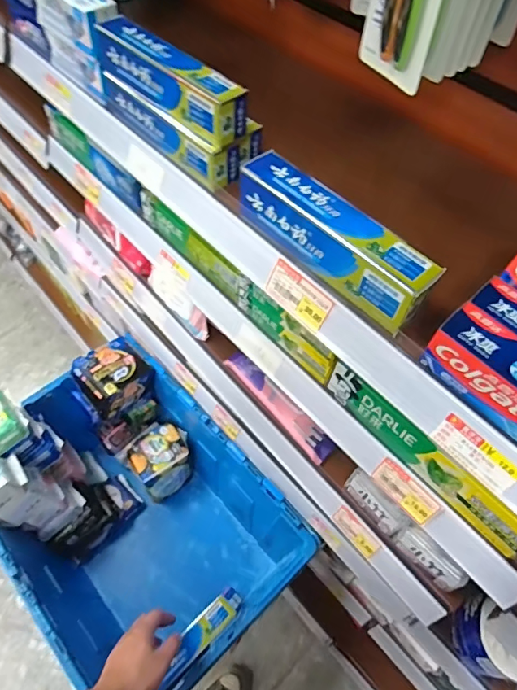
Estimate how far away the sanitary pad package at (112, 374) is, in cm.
95.0
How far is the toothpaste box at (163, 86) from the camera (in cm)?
45.2
